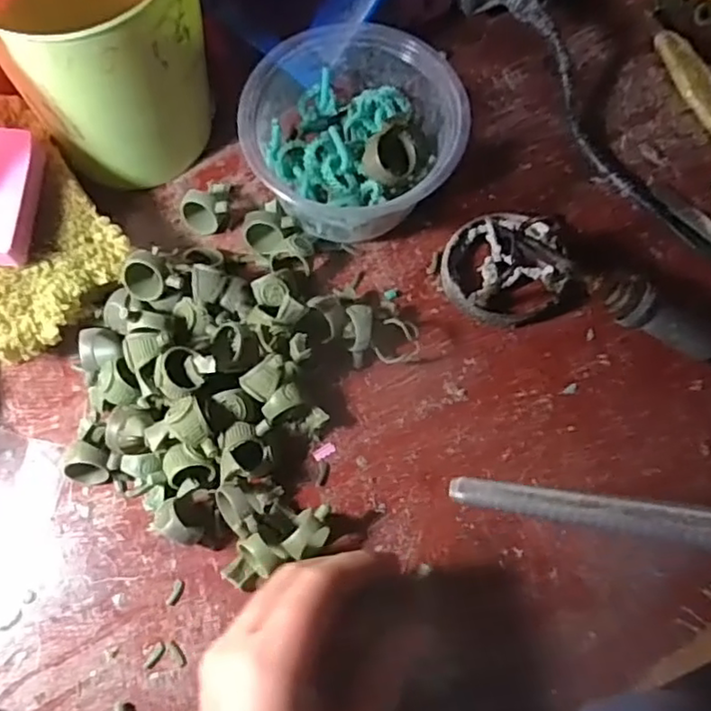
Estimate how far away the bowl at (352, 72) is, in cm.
34.6
